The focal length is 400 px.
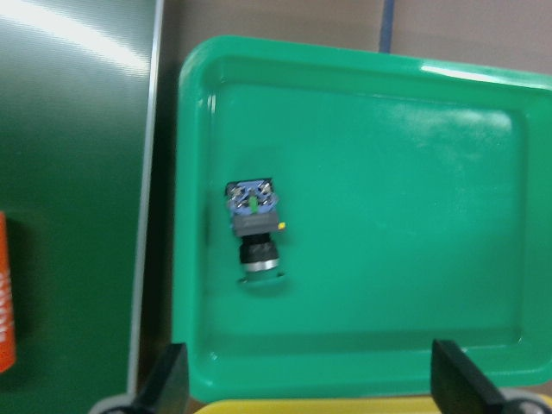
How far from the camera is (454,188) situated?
0.34 metres

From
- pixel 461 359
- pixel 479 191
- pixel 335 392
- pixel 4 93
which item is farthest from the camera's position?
pixel 479 191

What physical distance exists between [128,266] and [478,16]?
34.9 cm

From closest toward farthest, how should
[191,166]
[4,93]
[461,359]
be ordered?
[461,359]
[4,93]
[191,166]

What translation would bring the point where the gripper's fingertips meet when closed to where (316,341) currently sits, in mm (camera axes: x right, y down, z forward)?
(17, 51, 163)

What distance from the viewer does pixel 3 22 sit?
0.21m

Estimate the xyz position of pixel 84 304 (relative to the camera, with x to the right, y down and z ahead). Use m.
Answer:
(-0.110, 0.056, 0.222)

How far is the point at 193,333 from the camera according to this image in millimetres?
280

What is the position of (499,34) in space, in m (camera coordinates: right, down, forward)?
(0.194, -0.151, 0.352)

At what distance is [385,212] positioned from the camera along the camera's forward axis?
332 mm

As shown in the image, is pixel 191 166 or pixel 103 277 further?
pixel 191 166

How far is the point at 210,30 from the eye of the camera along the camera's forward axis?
30.3 centimetres

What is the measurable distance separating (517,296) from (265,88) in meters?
0.29

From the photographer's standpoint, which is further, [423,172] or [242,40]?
[423,172]

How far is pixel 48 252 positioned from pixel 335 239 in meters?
0.20

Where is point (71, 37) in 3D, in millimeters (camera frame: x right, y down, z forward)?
(-115, -91, 217)

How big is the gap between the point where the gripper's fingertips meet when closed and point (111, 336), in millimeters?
126

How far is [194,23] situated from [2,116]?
151 mm

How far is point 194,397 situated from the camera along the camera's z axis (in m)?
0.28

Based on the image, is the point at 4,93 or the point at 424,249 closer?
the point at 4,93

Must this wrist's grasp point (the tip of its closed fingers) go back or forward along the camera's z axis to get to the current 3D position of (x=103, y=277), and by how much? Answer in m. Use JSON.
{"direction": "forward", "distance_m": 0.064}

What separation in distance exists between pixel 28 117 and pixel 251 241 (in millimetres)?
152

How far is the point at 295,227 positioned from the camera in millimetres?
318

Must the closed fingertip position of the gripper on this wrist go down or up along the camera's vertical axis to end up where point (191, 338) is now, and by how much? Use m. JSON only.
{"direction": "down", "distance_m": 0.033}

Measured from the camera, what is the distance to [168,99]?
0.969ft

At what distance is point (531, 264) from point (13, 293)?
39.9 cm

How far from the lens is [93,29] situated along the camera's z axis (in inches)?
8.62
